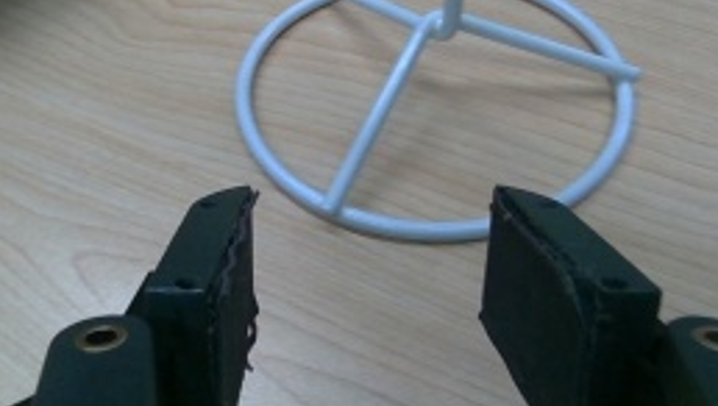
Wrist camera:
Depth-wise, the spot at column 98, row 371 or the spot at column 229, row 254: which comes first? spot at column 98, row 371
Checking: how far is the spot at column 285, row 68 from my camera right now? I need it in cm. 22.7
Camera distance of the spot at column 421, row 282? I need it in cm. 17.0
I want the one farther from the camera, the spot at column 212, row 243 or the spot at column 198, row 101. spot at column 198, row 101
